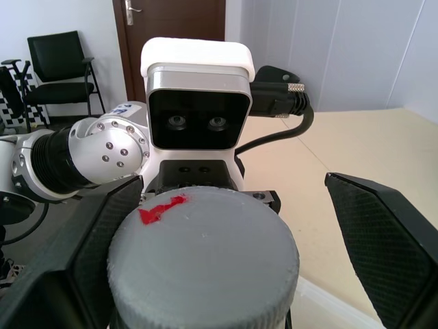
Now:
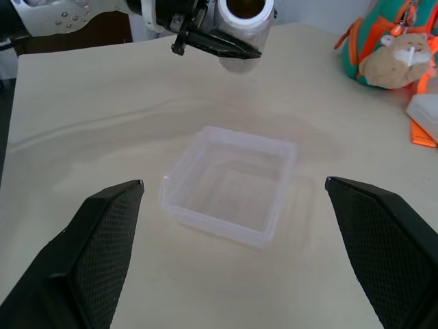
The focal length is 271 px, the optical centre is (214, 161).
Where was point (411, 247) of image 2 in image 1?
on the gripper
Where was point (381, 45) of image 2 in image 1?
out of view
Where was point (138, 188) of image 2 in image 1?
on the gripper
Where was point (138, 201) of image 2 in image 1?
on the gripper
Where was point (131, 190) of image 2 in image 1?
on the gripper
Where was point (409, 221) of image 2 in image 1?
on the gripper
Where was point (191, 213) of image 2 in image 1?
out of view
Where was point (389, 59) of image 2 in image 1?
out of view
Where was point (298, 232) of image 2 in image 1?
out of view
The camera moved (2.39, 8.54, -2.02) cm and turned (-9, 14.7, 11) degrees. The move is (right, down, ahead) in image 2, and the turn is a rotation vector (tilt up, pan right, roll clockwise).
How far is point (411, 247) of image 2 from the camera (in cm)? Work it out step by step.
Match in image 1: it moves with the camera, so can't triangulate
Depth by eye ≈ 6.0 cm
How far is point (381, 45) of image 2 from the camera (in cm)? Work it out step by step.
Match in image 1: out of view, so can't triangulate
Depth by eye ≈ 43.6 cm
